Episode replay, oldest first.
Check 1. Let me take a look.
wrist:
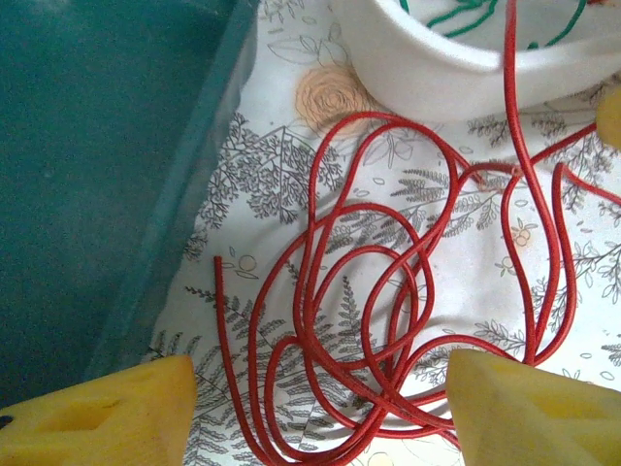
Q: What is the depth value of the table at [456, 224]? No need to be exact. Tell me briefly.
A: Around 177 mm.
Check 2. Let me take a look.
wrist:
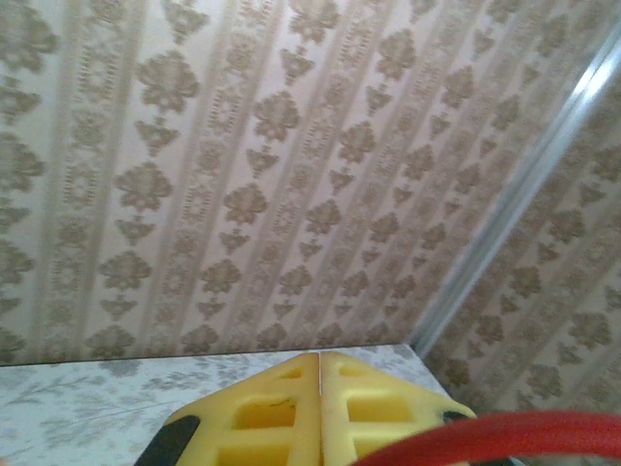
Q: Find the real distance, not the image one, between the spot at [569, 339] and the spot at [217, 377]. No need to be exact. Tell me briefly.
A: About 642 mm, straight-line.
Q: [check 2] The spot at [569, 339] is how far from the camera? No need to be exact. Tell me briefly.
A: 695 mm from the camera.
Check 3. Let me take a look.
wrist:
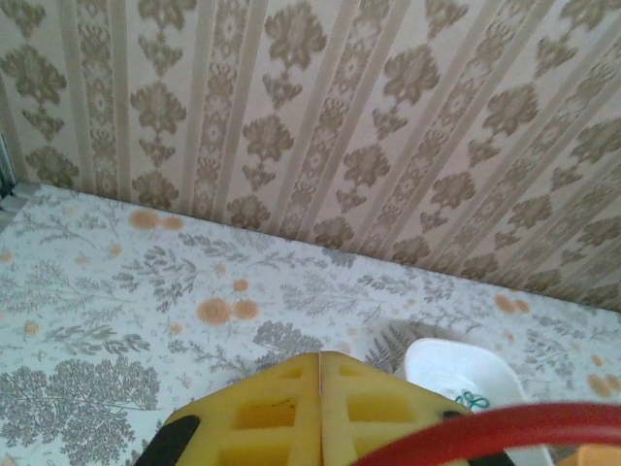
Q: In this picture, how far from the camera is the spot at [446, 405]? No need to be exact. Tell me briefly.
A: Depth: 66 mm.
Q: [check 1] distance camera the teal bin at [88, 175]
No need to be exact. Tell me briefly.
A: Depth: 166 mm.
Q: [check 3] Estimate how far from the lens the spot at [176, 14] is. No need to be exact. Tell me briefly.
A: 398 mm.
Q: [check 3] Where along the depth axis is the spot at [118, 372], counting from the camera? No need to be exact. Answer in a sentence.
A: It's 399 mm away.
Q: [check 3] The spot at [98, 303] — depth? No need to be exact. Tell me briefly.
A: 442 mm, roughly.
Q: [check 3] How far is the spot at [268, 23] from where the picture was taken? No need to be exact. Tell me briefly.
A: Estimated at 403 mm.
